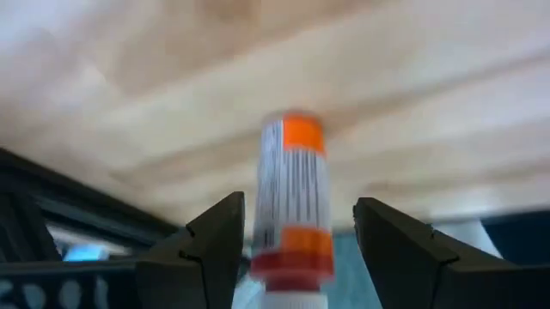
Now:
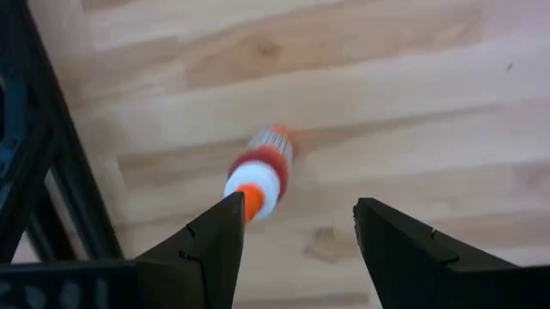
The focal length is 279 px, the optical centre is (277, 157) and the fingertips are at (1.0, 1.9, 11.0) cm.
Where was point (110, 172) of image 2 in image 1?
[110, 184]
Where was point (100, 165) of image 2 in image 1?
[98, 181]
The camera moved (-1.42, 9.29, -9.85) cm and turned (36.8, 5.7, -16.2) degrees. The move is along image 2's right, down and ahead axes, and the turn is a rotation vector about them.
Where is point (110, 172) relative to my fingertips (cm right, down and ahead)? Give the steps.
Match in image 1: (110, 184)
Lens distortion: small
Without the rotation = (110, 184) rotated by (-36.8, -5.7, 16.2) degrees = (-16, 338)
Parallax in y = 338 - 172 = 166 px
Pixels from centre = 338 - 157 = 181 px
Depth = (focal length · move down - pixels from centre · move ahead) / parallax = (279 · 9.29 - 181 · (-9.85)) / 166 = (2591.91 - (-1782.85)) / 166 = 4374.76 / 166 = 26.4 cm
Right of the camera ≈ -16.0 cm
Down from the camera ≈ 1.5 cm
Offset = (right, down, depth) - fingertips = (-16.0, 1.5, 26.4) - (1.0, 1.9, 11.0) = (-17.0, -0.4, 15.4) cm
Between the fingers? no
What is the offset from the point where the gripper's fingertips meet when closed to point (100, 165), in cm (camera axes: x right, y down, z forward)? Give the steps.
Match in image 1: (98, 181)
Lens distortion: small
Without the rotation = (98, 181) rotated by (-36.8, -5.7, 16.2) degrees = (-28, 328)
Parallax in y = 328 - 165 = 163 px
Pixels from centre = 328 - 157 = 171 px
Depth = (focal length · move down - pixels from centre · move ahead) / parallax = (279 · 9.29 - 171 · (-9.85)) / 163 = (2591.91 - (-1684.35)) / 163 = 4276.26 / 163 = 26.2 cm
Right of the camera = (x - centre x) · depth / focal length = (100 - 277) · 26.2 / 279 = -16.6 cm
Down from the camera = (y - centre y) · depth / focal length = (165 - 157) · 26.2 / 279 = 0.8 cm
Offset = (right, down, depth) - fingertips = (-16.6, 0.8, 26.2) - (1.0, 1.9, 11.0) = (-17.6, -1.1, 15.2) cm
Between the fingers? no
